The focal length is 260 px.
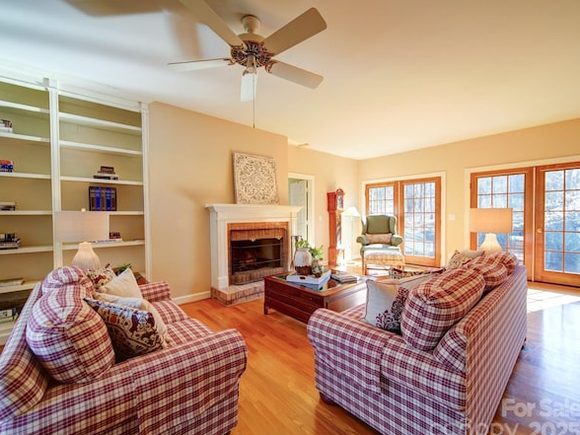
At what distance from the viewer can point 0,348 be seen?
2.33 m

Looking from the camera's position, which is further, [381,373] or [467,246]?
[467,246]

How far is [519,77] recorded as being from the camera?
2673mm

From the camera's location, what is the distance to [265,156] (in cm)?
434

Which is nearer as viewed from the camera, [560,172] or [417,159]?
[560,172]

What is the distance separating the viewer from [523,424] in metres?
1.51

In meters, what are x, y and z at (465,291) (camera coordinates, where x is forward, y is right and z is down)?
(1.27, 0.85, 0.36)

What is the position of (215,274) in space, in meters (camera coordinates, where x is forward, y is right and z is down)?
(3.68, -1.06, 0.81)

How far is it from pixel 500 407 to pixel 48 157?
14.5 feet

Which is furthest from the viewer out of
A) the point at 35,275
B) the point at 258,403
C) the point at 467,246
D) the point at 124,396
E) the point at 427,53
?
the point at 467,246

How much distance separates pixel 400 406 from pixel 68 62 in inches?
145

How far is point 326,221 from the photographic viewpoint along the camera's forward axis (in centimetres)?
590

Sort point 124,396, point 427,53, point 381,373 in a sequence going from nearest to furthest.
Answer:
point 124,396, point 381,373, point 427,53

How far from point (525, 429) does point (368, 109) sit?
332 cm

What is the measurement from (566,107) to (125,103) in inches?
218

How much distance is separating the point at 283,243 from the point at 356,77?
2640 millimetres

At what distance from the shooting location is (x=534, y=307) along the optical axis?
3.27 m

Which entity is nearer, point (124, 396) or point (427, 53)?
point (124, 396)

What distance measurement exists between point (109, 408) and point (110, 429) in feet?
0.37

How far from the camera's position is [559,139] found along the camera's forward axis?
13.2 ft

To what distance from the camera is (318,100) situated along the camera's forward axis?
3188mm

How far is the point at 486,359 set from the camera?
1.29m

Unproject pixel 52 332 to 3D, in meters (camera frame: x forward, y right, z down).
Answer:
(0.93, -0.86, 0.42)
